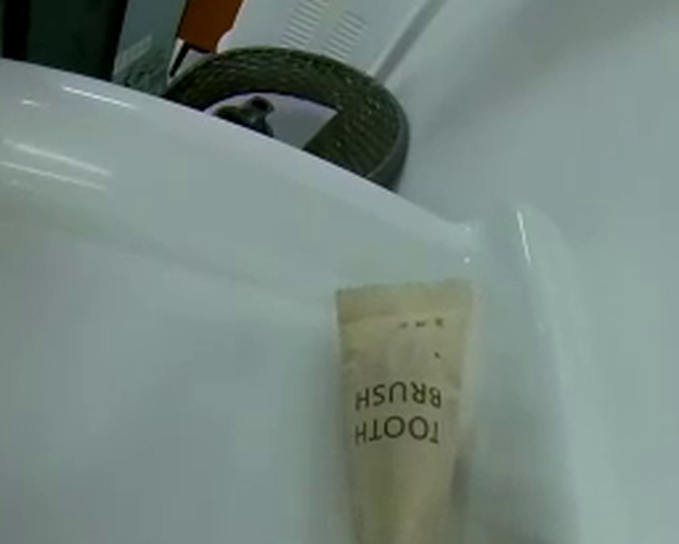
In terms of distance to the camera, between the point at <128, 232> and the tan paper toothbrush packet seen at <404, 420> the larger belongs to the point at <128, 232>.
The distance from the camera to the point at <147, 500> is 4 in.
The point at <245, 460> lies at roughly 5 in from the camera.
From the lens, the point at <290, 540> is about 4 in away.
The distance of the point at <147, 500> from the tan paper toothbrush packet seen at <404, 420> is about 3 in.
